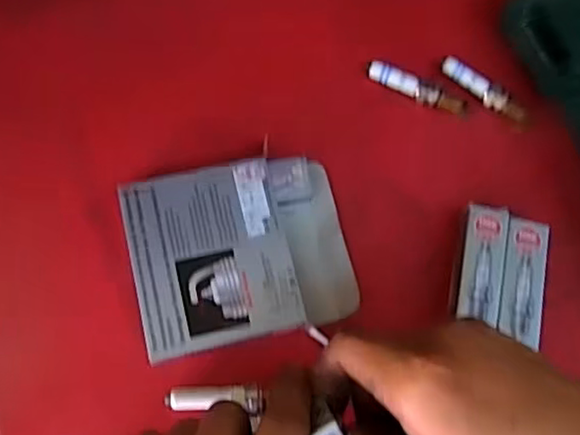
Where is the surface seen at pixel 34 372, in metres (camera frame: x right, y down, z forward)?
(-0.144, 0.087, 0.354)

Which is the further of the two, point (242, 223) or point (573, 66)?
point (573, 66)

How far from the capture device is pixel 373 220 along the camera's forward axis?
1.315ft

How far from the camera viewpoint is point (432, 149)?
0.41m

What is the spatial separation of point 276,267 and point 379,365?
122 mm

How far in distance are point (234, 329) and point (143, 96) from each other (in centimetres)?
17.0

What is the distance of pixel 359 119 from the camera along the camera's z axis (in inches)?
16.39

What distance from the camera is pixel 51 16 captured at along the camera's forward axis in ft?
1.36

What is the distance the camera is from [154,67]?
42.1 centimetres

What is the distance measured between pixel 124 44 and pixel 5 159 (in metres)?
0.11

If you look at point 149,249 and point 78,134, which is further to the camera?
point 78,134

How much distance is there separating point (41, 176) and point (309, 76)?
18.7 centimetres

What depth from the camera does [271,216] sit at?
365 mm

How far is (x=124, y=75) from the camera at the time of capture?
41.5 centimetres

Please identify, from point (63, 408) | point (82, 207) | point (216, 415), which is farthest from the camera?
point (82, 207)

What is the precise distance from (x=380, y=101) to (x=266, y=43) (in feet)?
0.30

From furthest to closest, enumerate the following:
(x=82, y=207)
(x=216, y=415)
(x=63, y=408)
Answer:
(x=82, y=207) → (x=63, y=408) → (x=216, y=415)

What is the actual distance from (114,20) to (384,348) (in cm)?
29.9

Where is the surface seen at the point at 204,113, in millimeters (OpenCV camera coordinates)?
(-57, -69, 418)

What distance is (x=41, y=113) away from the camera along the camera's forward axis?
0.40m

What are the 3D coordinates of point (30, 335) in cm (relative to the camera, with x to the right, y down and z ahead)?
(-14.9, 6.8, 35.9)

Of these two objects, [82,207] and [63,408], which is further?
[82,207]

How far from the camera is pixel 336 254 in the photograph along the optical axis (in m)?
0.38
